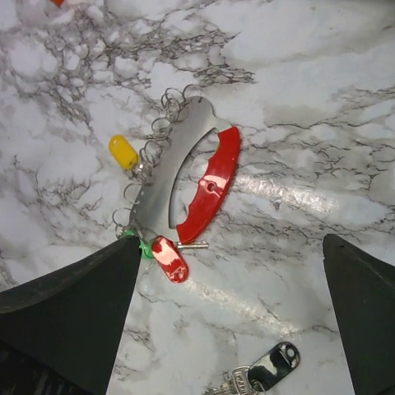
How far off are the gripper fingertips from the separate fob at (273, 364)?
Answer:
Roughly 158 millimeters
